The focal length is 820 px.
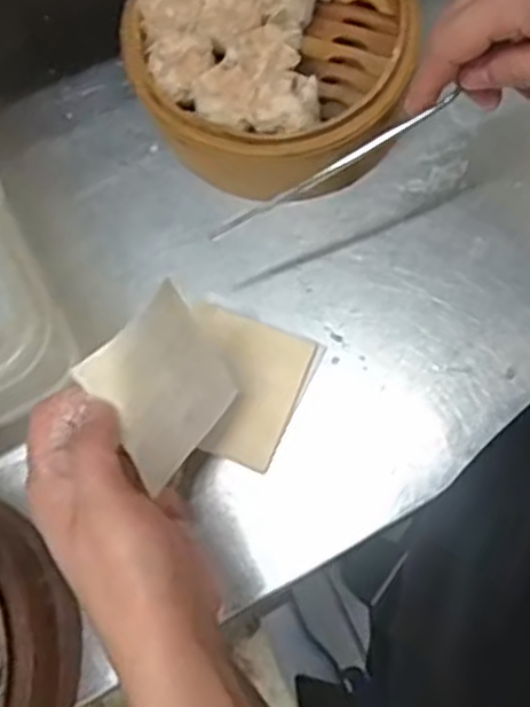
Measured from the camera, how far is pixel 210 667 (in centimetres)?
35.1

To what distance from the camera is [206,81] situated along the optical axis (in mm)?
441

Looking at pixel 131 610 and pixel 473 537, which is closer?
pixel 473 537

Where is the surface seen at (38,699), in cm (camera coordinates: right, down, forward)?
(-9.3, 14.4, 40.5)

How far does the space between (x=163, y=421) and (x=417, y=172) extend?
21.5 centimetres

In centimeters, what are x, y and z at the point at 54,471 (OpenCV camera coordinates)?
(-8.4, 4.5, 37.0)

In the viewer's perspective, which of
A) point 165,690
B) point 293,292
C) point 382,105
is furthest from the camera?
point 293,292

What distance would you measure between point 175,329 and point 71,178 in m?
0.158

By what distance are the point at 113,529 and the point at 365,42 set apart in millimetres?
297

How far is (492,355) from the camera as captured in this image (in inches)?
17.96

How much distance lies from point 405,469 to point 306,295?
11.1cm

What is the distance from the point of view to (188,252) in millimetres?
488

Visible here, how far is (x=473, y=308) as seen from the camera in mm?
464

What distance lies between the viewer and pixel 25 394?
48.8cm

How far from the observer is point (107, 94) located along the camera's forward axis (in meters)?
0.516

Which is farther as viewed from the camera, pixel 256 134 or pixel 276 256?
pixel 276 256

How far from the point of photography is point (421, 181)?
1.577 ft

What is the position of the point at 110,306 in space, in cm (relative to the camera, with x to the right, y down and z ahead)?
(-8.5, -2.9, 48.8)

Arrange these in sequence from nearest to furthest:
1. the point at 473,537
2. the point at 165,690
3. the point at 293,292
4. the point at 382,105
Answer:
the point at 473,537 → the point at 165,690 → the point at 382,105 → the point at 293,292

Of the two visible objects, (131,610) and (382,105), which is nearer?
(131,610)

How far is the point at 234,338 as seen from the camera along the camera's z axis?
0.475 m

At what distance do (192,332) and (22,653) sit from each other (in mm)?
151

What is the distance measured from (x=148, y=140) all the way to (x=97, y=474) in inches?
9.14
